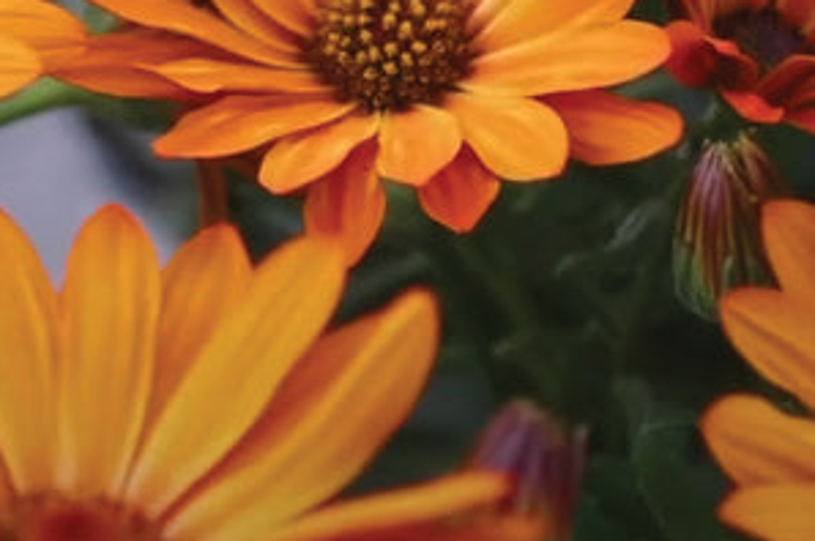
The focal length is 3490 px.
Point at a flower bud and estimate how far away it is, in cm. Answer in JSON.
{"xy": [723, 222], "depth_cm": 27.1}
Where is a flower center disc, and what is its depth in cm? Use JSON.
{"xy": [23, 536], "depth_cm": 24.9}
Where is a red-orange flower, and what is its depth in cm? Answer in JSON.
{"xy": [99, 441], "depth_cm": 25.6}
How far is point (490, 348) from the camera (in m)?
0.301
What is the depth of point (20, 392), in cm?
25.5
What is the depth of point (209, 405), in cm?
25.2
